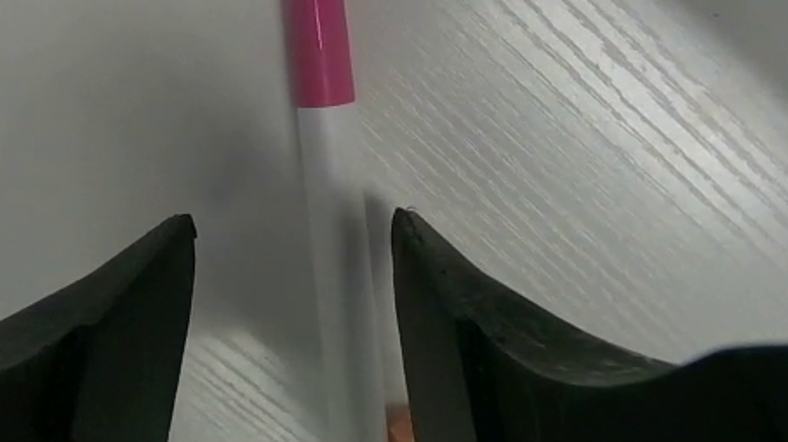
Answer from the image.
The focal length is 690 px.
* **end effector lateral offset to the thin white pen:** 0.8 cm right
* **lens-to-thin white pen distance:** 15.7 cm
